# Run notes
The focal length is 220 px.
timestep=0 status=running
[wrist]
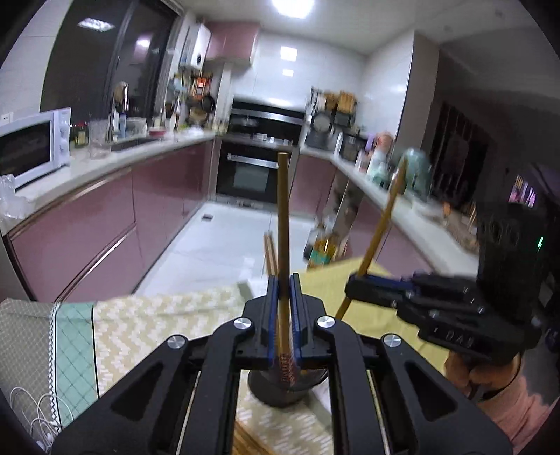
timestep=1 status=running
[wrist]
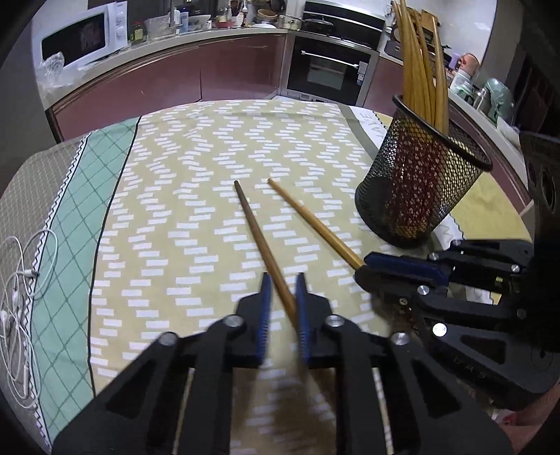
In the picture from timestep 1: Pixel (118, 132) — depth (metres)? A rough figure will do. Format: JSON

{"estimate_m": 0.2}

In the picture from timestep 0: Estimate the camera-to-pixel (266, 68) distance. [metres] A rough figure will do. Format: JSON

{"estimate_m": 2.2}

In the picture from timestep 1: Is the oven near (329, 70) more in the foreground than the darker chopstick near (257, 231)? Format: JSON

{"estimate": false}

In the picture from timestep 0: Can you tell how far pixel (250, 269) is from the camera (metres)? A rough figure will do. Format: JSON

{"estimate_m": 1.5}

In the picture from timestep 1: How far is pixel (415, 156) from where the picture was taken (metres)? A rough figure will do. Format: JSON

{"estimate_m": 0.1}

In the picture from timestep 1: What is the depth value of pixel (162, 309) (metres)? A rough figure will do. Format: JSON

{"estimate_m": 0.1}

